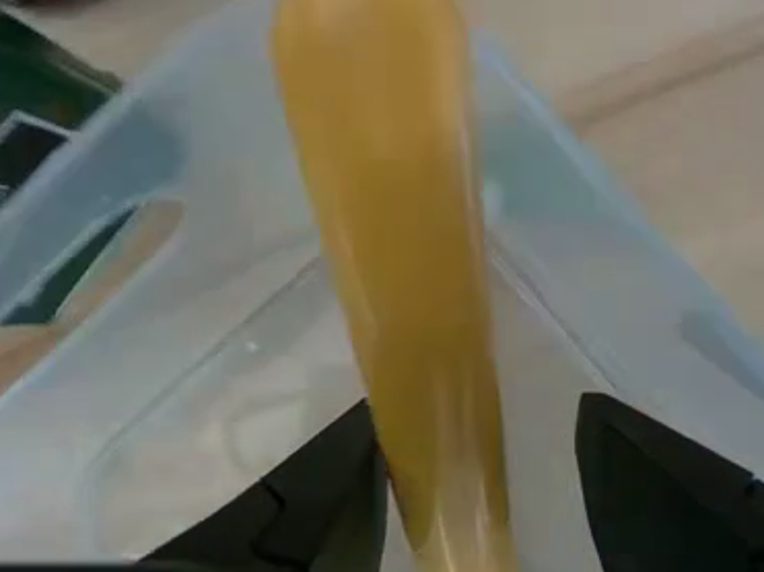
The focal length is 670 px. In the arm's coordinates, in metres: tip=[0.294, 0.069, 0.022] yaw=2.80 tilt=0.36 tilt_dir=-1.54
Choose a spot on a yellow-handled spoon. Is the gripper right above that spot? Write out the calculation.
Yellow-handled spoon: pixel (369, 42)
Where the gripper would land: (485, 420)
Error right in the picture ≈ -0.008 m
Error up in the picture ≈ 0.045 m
Picture right, in the arm's axes = (cos(yaw), sin(yaw)) = (cos(2.80), sin(2.80)) = (-0.942, 0.335)
Picture up, in the arm's axes = (-sin(yaw), cos(yaw)) = (-0.335, -0.942)
Move = error right * picture right + error up * picture up = -0.008 * (-0.942, 0.335) + 0.045 * (-0.335, -0.942) = (-0.008, -0.045) m
Goal = tip + move = (0.294, 0.069) + (-0.008, -0.045) = (0.286, 0.024) m
Length of the move = sqrt((-0.008)^2 + (-0.045)^2) = 0.046 m
Lined up (within 0.02 m)? 0.046 >= 0.02, so no
